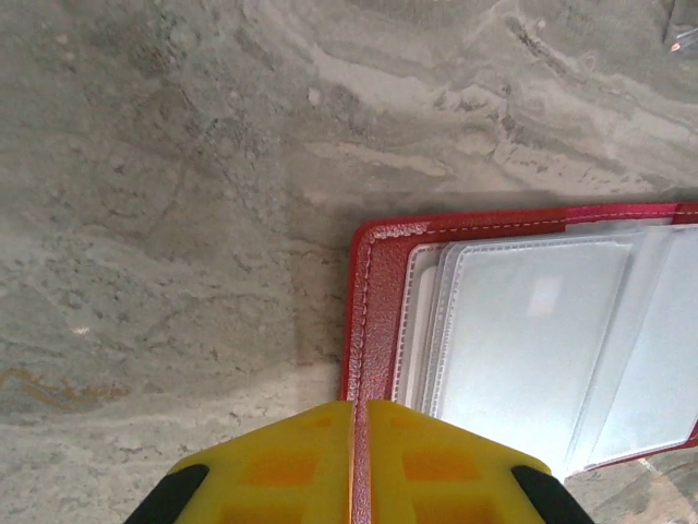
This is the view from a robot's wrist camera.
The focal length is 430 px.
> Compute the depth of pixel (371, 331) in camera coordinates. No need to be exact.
Approximately 104 millimeters.
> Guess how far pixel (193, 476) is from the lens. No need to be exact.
Maybe 60 millimeters.
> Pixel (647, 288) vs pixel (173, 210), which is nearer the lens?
It looks like pixel (173, 210) is nearer.
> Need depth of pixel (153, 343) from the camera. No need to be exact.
About 90 millimeters from the camera.
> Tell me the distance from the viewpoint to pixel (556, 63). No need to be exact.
Its depth is about 97 millimeters.
